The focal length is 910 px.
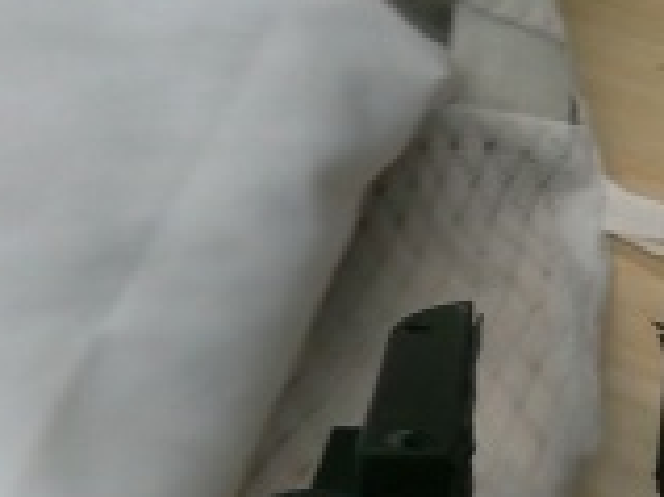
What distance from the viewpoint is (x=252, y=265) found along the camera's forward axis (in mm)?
147

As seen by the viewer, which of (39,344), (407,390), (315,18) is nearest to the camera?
(407,390)

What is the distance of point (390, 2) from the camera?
0.18 m

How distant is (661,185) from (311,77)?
0.220 ft

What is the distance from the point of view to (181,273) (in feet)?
0.48

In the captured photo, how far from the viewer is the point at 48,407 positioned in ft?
0.46

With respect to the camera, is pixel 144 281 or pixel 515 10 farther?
pixel 515 10

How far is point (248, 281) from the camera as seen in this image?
0.477ft

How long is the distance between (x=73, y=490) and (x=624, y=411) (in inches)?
3.11

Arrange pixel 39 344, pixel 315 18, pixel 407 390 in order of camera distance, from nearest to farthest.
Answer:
pixel 407 390 < pixel 39 344 < pixel 315 18

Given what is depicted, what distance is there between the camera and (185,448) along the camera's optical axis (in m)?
0.13

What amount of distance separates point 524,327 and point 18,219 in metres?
0.10

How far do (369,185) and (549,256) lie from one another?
0.116ft

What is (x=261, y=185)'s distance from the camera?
0.500 feet

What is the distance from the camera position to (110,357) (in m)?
0.14

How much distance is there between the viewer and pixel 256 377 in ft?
0.47

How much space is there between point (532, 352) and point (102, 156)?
0.09 m

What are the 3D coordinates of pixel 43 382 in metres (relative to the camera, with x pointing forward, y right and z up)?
(0.144, -0.042, -0.020)

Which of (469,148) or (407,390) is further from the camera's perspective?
(469,148)

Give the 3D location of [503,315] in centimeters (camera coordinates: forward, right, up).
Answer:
(14.4, 2.8, -1.1)

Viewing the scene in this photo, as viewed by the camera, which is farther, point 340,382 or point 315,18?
point 315,18

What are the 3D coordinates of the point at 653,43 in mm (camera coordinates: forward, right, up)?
(186, 68, 43)

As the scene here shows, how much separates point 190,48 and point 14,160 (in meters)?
0.04
